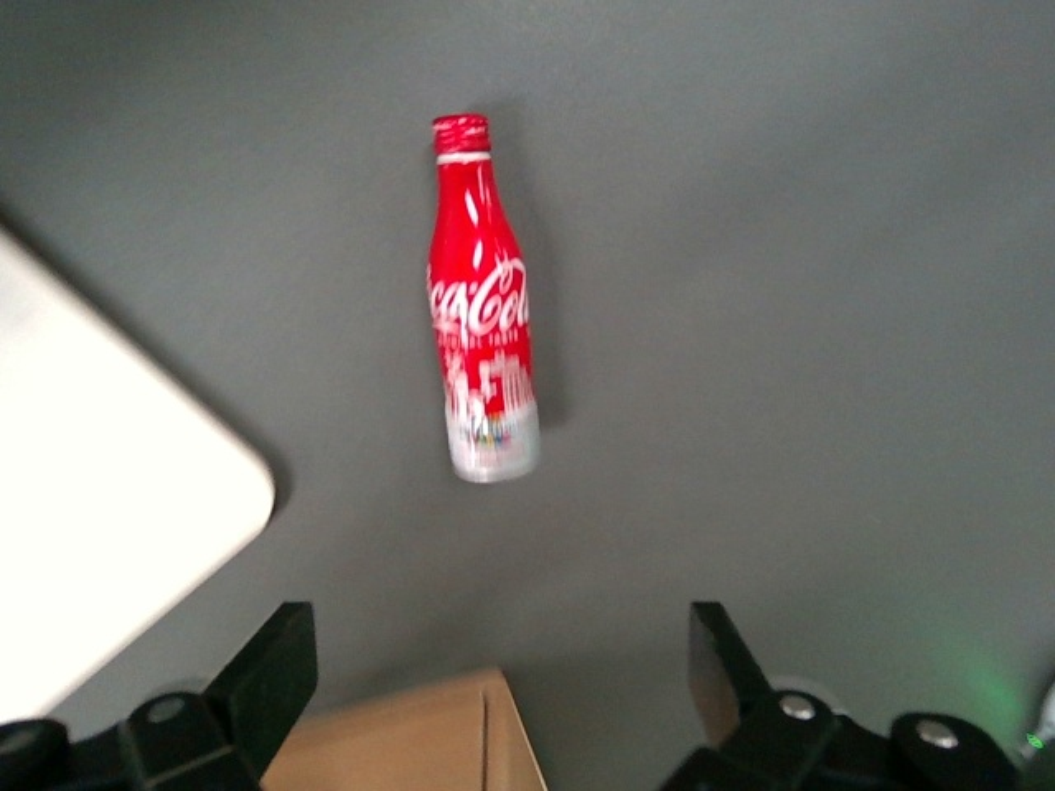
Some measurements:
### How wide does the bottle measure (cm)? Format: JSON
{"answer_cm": 5.1}

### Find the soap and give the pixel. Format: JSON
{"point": null}

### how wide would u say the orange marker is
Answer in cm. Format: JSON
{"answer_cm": null}

